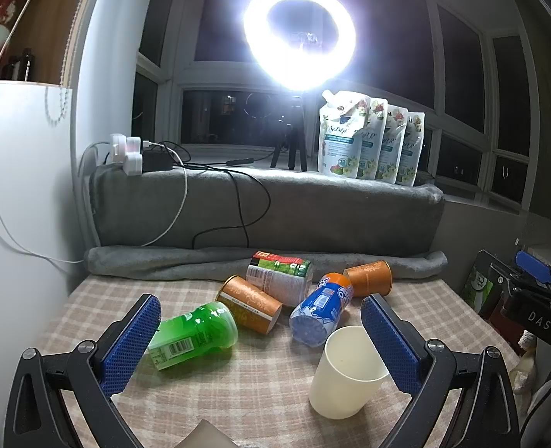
Input: I'd like to know which is nearer the camera: the point at 308,370 or the point at 432,56.
Output: point at 308,370
Input: Measure how far the point at 308,370 and the point at 125,71 are from each other. In mm, please. Just the number.
Output: 841
Input: Checking: how far is the point at 179,85 from my camera right now (mm)? Just the number.
Output: 969
Input: Is the point at 245,72 nearer to the point the photo was taken from than the point at 233,411? Reply YES or NO.
Output: NO
Input: What is the distance between the camera and the point at 170,199 (mm)? Just the number.
Output: 422
